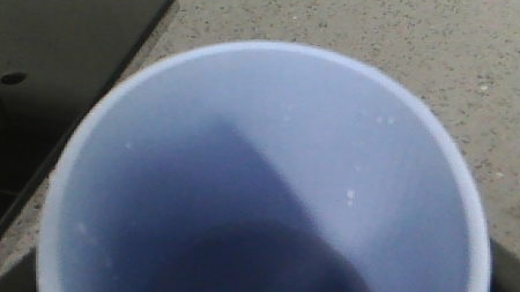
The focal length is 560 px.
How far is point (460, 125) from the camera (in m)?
0.267
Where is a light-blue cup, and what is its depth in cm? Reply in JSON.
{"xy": [262, 225], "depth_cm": 14.8}
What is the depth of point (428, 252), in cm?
11.2
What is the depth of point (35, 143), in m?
0.248
